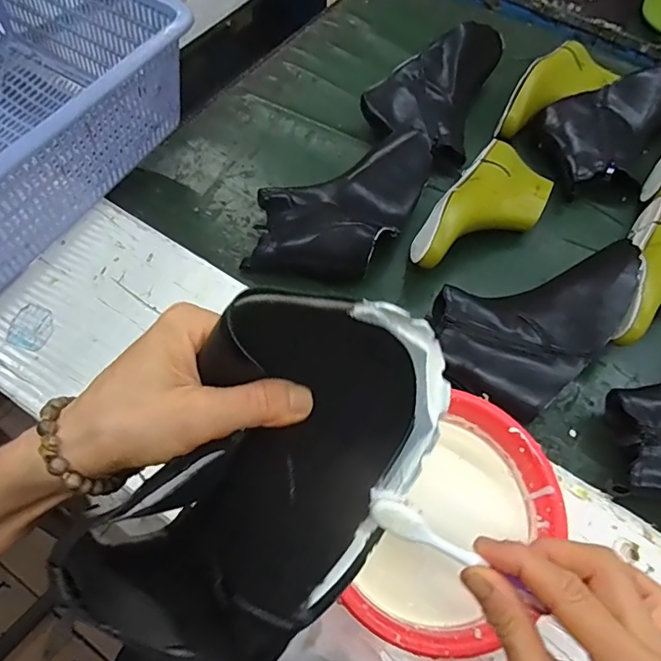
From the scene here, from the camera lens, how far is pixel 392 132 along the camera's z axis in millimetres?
667

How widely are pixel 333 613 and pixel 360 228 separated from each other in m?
0.37

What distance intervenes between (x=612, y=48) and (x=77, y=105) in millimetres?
851

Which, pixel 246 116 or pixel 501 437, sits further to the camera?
pixel 246 116

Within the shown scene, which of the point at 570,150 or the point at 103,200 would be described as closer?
the point at 103,200

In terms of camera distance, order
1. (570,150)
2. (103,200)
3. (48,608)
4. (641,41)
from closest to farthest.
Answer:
(103,200)
(570,150)
(641,41)
(48,608)

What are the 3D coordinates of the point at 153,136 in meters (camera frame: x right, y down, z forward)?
(-0.218, -0.239, 0.618)

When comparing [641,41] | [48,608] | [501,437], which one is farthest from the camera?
[48,608]

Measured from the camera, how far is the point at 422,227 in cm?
62.8

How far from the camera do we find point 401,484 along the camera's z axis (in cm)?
26.6

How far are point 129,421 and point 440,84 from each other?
2.228 feet

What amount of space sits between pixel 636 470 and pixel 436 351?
33.0cm

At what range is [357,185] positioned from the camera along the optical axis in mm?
637

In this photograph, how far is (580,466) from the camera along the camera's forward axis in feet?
1.66

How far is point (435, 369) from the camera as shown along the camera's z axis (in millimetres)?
257

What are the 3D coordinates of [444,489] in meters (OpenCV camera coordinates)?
(0.099, 0.138, 0.438)

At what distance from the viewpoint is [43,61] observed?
0.69 m

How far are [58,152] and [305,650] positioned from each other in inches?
19.57

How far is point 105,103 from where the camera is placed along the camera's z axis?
0.51m

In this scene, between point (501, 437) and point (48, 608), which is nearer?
point (501, 437)

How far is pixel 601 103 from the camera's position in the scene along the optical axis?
2.346 ft

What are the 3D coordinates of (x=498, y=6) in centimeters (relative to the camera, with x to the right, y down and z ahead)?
(30.2, -58.1, 90.1)

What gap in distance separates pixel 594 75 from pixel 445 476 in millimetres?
670
